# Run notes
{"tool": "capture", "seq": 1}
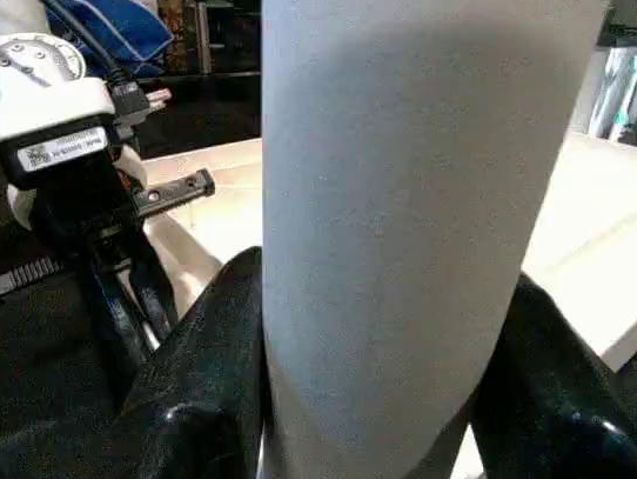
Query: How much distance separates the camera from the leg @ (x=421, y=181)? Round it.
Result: 0.05 m.
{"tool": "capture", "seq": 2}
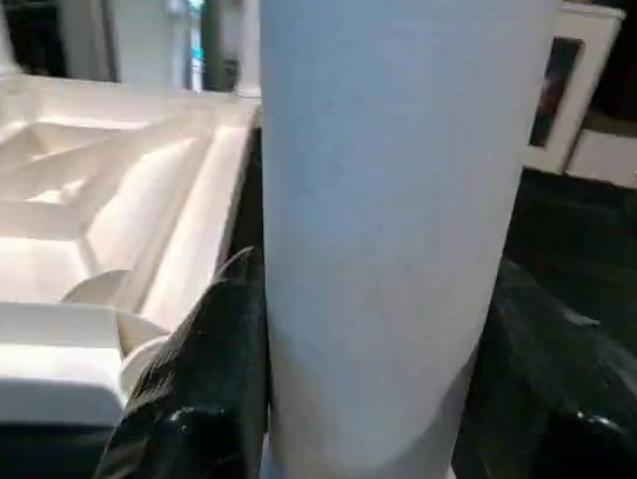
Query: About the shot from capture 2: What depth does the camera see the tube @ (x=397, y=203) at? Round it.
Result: 0.06 m.
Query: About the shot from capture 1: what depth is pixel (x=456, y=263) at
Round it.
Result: 0.06 m.
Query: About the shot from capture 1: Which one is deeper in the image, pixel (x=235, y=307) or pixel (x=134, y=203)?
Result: Pixel (x=134, y=203).
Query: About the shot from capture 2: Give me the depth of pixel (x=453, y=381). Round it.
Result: 0.08 m.
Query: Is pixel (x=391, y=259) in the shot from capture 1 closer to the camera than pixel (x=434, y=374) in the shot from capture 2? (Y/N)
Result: Y.
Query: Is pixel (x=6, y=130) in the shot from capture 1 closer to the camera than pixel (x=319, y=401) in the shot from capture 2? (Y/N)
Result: N.
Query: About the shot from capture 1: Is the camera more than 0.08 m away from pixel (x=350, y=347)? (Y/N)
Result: N.
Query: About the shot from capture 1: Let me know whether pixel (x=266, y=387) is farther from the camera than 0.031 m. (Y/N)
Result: Y.
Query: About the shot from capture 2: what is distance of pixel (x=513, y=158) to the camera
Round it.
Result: 0.07 m.
